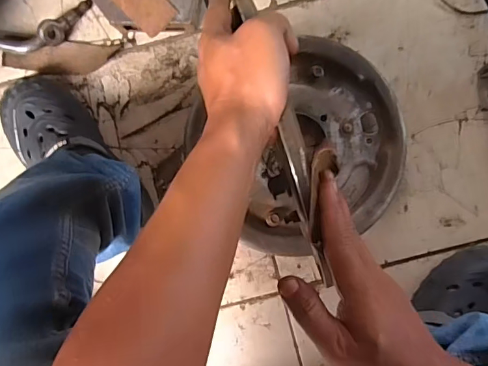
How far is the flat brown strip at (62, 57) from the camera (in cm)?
64.0
